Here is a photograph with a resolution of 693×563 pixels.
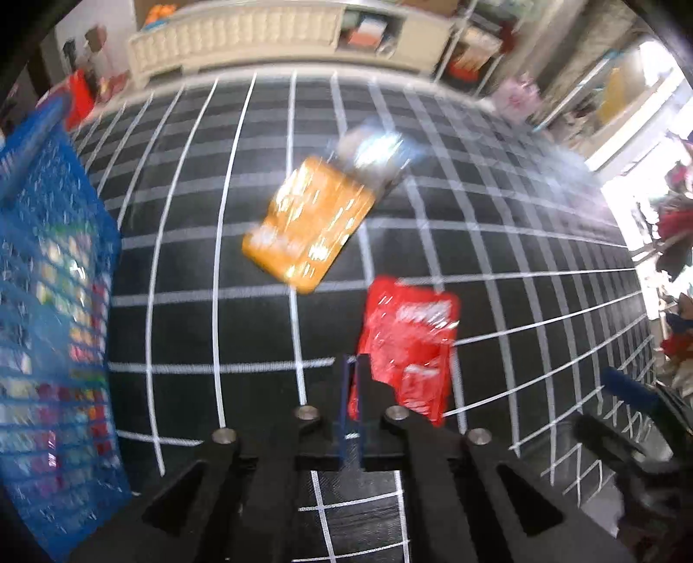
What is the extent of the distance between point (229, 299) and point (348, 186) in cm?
11.7

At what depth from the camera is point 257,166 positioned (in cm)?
18.9

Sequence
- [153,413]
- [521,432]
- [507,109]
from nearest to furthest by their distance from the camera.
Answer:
1. [153,413]
2. [521,432]
3. [507,109]

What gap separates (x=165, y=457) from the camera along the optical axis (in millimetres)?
109

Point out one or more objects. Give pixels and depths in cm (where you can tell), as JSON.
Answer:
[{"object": "clear-blue packet", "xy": [372, 152]}, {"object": "red packet", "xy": [411, 342], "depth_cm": 15.5}, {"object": "orange packet", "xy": [307, 225], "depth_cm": 17.2}, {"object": "blue basket", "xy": [47, 303]}]

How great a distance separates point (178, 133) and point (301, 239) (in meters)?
0.191

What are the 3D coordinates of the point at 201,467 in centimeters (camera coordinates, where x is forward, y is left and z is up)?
(5.0, 3.9, -4.6)

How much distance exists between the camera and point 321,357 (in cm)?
15.1

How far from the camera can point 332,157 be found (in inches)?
7.59

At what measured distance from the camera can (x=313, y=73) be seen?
25.7 cm

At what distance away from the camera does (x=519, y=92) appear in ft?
3.319

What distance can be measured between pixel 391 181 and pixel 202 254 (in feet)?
0.510

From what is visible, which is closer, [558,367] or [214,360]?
[214,360]

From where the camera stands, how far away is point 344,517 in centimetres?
11.8

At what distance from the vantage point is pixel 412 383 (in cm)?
14.7

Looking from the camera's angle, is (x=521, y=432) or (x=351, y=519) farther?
(x=521, y=432)

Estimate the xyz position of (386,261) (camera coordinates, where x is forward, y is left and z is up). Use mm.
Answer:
(179, -25, 20)

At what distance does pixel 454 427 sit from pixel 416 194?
0.589ft
